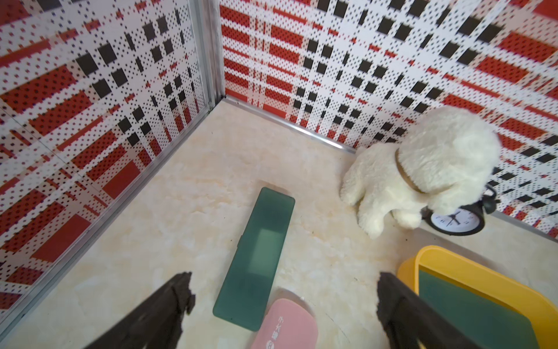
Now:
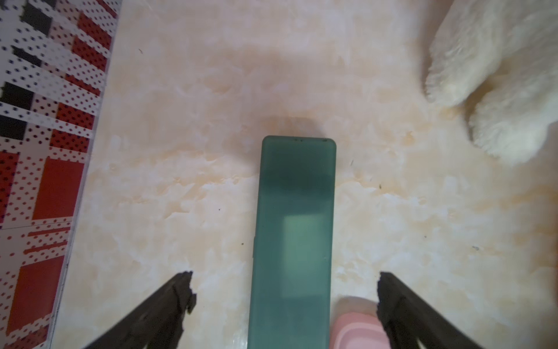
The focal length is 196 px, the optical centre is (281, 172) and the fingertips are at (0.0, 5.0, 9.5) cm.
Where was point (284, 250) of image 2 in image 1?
[256, 246]
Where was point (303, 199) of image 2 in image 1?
[273, 222]
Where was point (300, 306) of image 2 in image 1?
[255, 282]
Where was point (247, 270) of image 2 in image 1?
[229, 256]
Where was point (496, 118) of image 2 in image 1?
[363, 211]
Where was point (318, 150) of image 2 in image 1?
[286, 201]
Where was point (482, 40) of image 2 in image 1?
[357, 179]
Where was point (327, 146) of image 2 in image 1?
[291, 200]
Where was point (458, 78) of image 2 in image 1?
[350, 191]
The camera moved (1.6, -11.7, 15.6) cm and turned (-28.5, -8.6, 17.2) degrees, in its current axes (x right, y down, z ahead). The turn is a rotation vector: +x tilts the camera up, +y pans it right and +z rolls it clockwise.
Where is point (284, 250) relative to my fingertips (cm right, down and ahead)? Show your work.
In image 1: (256, 246)
Lens distortion: small
Corrected for the turn = (256, 246) rotated by (28.5, 8.6, -17.2) degrees = (294, 146)
Parallax in y = 146 − 250 = -104 px
Pixels from centre = 146 − 172 = -26 px
Depth = (focal length × move down − pixels from centre × move ahead) ÷ parallax = (196 × (-11.7) − (-26) × 15.6) ÷ (-104) = (-2293.2 − (-405.6)) ÷ (-104) = -1887.6 ÷ (-104) = 18.1 cm
Right of the camera ≈ 0.3 cm
Down from the camera ≈ 6.8 cm
Offset = (right, down, depth) − fingertips = (0.3, 6.8, 18.1) − (0.0, 5.0, 9.5) = (0.3, 1.8, 8.6) cm
Between the fingers? no
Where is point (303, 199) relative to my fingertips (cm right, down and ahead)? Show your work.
In image 1: (273, 222)
Lens distortion: small
Corrected for the turn = (273, 222) rotated by (28.5, 8.6, -17.2) degrees = (303, 119)
Parallax in y = 119 − 199 = -80 px
Pixels from centre = 119 − 172 = -53 px
Depth = (focal length × move down − pixels from centre × move ahead) ÷ parallax = (196 × (-11.7) − (-53) × 15.6) ÷ (-80) = (-2293.2 − (-826.8)) ÷ (-80) = -1466.4 ÷ (-80) = 18.3 cm
Right of the camera = (x − centre x) × depth ÷ focal length = (303 − 281) × 18.3 ÷ 196 = 2.1 cm
Down from the camera = (y − centre y) × depth ÷ focal length = (199 − 172) × 18.3 ÷ 196 = 2.5 cm
Offset = (right, down, depth) − fingertips = (2.1, 2.5, 18.3) − (0.0, 5.0, 9.5) = (2.1, -2.5, 8.8) cm
Between the fingers? no
